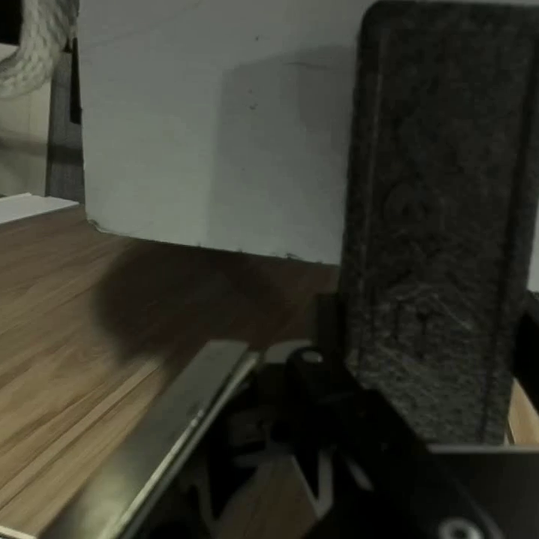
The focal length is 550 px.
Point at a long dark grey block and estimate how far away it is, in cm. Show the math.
Location: (451, 164)
Opposite edges: (345, 212), (534, 228)
Span in pixels = sqrt((534 - 345)**2 + (228 - 212)**2) = 190 px
True span ~ 5.0 cm
Distance = focal length * true span / span in pixels = 550 * 5.0 / 190 = 14.5 cm
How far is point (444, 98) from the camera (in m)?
0.138
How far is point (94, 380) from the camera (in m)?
0.605
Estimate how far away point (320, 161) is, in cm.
19.9
